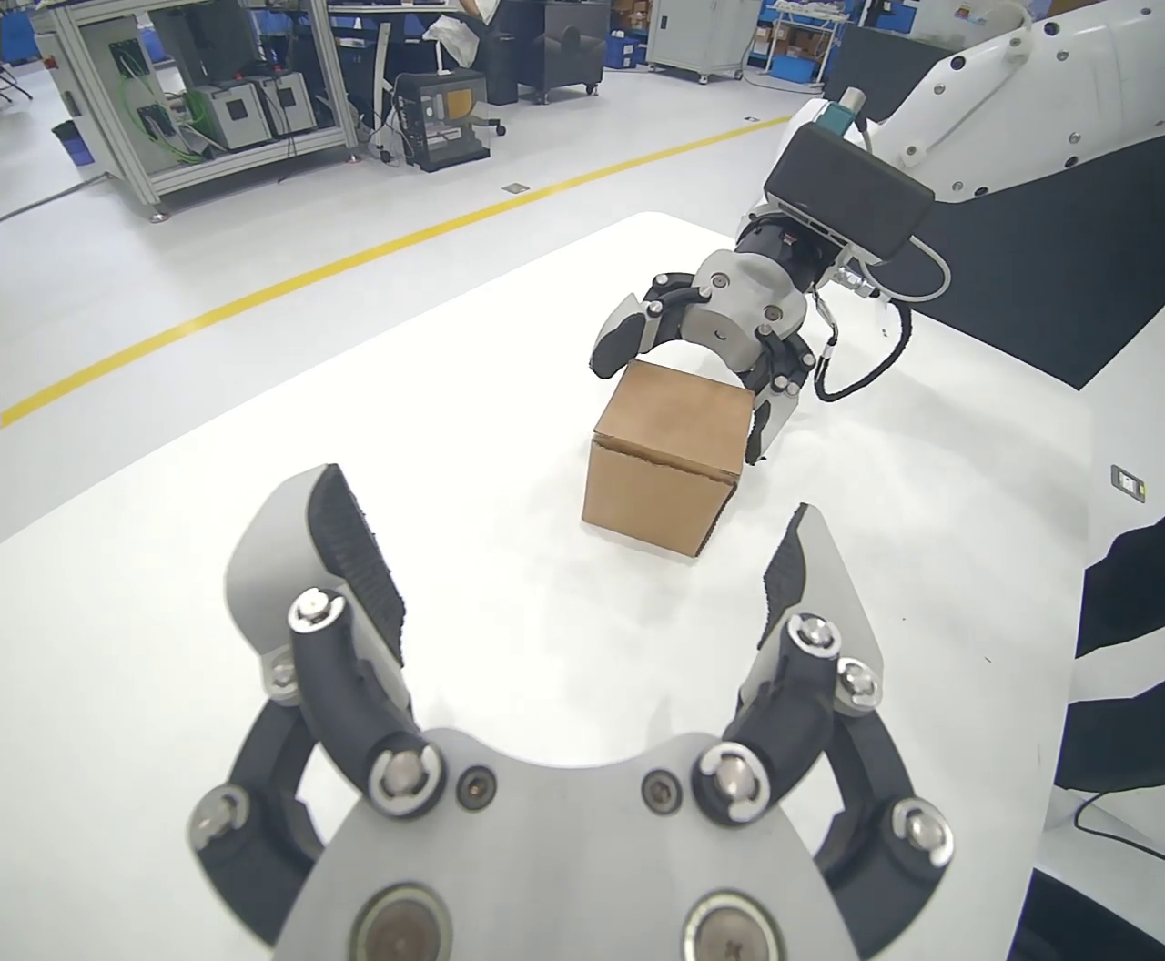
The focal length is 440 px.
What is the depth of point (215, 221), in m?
2.007
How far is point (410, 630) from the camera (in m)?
0.257
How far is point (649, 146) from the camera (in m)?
2.926
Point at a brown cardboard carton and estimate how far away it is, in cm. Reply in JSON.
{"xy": [669, 439], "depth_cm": 23.9}
